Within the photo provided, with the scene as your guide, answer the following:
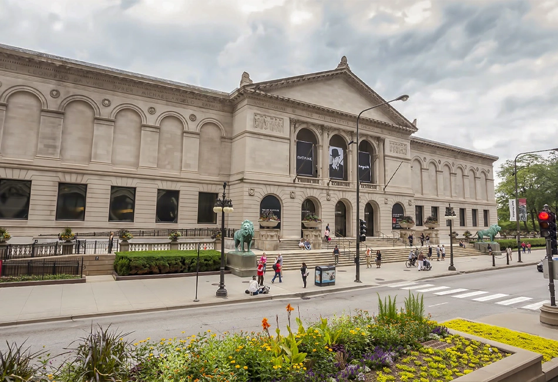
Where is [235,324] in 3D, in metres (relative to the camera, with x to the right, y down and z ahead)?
(-1.58, 4.90, 11.94)

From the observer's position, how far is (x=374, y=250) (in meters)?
34.9

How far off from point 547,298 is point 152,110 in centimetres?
3456

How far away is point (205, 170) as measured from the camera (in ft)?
118

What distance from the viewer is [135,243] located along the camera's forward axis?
23703 millimetres

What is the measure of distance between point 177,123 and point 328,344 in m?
32.4

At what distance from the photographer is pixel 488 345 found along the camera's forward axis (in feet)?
24.6

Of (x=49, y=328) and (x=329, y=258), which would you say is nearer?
(x=49, y=328)

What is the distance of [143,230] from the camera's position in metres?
32.1

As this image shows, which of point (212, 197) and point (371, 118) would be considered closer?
point (212, 197)

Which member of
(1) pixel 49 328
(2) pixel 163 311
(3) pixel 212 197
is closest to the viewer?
(1) pixel 49 328

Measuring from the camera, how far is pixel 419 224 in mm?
52469

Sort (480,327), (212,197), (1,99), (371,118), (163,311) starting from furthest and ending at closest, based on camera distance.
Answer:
(371,118), (212,197), (1,99), (163,311), (480,327)

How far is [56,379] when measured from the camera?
4777 millimetres

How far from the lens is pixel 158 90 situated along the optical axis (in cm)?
3384

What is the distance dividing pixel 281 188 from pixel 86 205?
1920 centimetres

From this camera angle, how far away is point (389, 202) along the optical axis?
44156 mm

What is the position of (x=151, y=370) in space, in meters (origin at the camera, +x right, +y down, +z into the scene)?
(-2.13, 3.01, 5.45)

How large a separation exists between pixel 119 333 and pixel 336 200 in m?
31.5

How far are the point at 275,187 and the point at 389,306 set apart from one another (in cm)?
2783

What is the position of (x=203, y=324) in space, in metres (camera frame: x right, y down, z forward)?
(-2.79, 4.91, 12.01)

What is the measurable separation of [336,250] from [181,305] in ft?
53.4

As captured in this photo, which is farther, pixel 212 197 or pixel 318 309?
pixel 212 197
